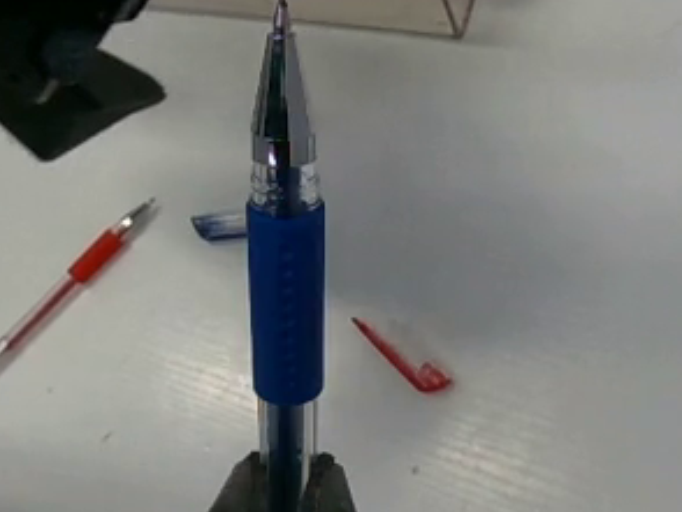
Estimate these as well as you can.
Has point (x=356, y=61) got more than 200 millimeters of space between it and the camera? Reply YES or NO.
YES

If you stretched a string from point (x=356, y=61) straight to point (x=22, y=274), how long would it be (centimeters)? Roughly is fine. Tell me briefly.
Point (x=356, y=61) and point (x=22, y=274) are 20 centimeters apart.

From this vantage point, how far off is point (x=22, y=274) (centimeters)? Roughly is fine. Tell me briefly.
The estimated depth of point (x=22, y=274) from the camera is 46 centimeters.

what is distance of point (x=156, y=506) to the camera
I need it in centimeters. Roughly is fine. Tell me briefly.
The z-distance from the camera to point (x=156, y=506) is 39 centimeters.

